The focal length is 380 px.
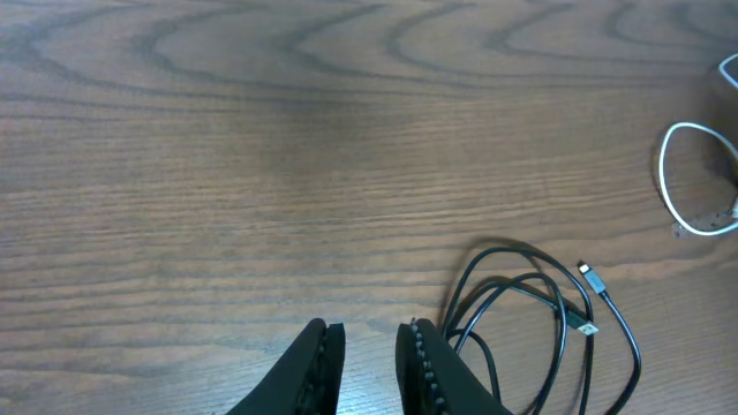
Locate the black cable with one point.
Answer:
(506, 253)

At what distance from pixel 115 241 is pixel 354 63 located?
0.771 feet

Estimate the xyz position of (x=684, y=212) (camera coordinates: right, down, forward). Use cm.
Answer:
(30.8, 0.5, 36.5)

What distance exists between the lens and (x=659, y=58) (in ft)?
1.288

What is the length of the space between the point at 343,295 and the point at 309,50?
20.9cm

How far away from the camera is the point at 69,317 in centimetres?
25.7

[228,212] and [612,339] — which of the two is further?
[612,339]

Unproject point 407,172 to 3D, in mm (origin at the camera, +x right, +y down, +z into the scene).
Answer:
(31, -30, 319)

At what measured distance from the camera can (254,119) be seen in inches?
11.94

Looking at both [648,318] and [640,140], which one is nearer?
[648,318]

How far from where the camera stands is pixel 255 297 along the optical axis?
11.05 inches

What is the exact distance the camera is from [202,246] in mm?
280

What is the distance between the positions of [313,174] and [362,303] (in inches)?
4.35

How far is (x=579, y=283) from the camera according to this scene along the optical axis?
1.079 feet

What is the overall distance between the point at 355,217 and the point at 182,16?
8.61 inches

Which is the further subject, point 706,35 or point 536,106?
point 706,35

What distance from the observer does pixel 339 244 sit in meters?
0.299

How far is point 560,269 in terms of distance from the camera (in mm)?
328
